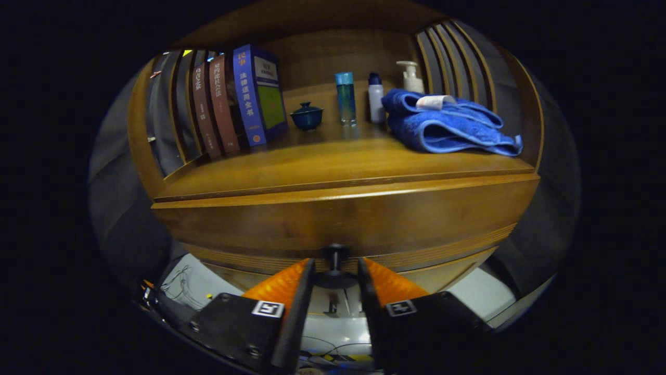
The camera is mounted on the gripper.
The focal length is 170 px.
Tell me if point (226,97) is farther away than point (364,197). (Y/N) Y
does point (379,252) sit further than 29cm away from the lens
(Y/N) N
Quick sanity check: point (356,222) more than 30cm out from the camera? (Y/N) N
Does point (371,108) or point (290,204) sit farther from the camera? point (371,108)
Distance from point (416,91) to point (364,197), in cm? 35.1cm
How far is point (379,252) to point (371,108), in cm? 35.8cm
